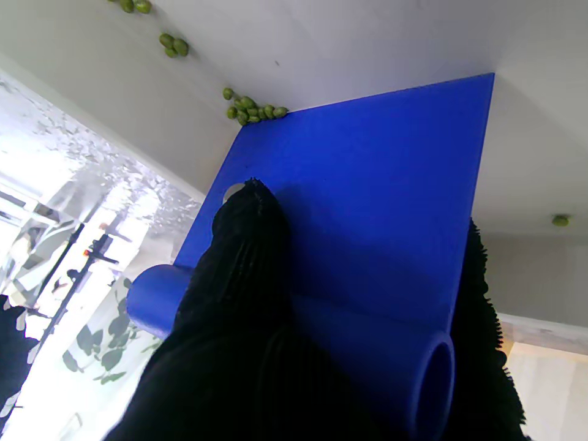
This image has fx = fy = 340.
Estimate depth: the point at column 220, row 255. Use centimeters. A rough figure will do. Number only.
8
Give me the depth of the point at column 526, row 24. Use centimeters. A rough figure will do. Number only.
8
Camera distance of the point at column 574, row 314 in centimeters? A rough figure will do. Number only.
14
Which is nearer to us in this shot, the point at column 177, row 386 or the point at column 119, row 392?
point at column 177, row 386
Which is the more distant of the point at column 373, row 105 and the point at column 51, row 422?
point at column 51, row 422
